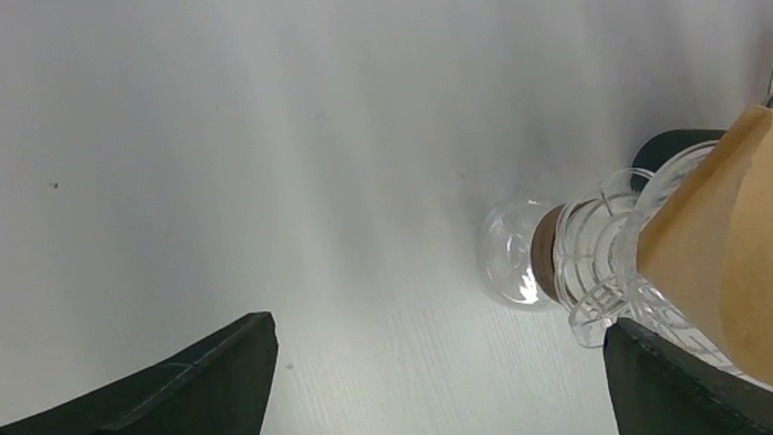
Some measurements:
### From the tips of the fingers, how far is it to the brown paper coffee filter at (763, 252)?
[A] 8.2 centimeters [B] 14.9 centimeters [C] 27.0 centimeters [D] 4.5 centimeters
B

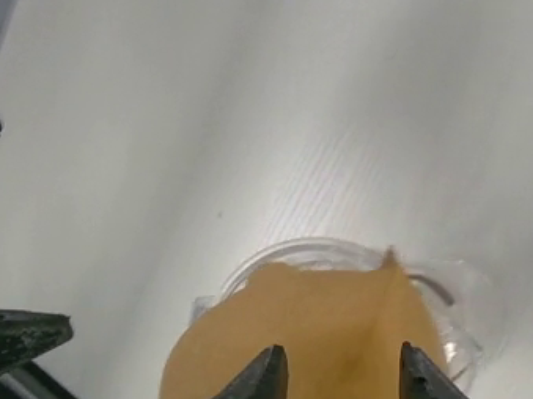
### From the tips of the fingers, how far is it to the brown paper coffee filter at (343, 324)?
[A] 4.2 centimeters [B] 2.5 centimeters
A

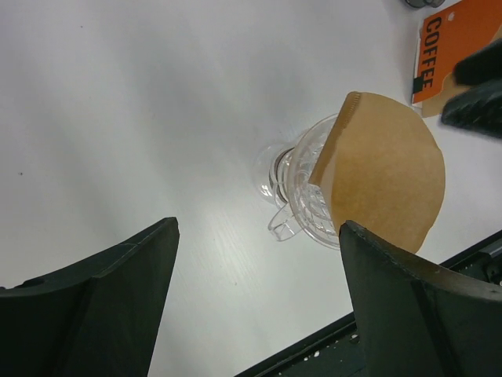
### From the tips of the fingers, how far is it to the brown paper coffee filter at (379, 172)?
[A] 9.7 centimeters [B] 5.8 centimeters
A

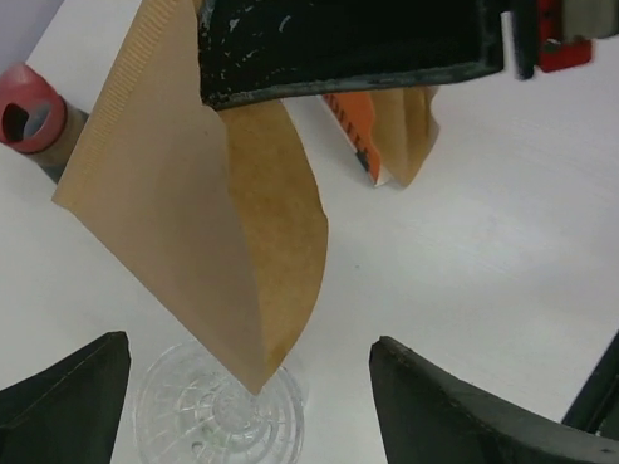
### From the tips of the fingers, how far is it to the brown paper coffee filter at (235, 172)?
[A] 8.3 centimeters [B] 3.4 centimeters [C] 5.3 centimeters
C

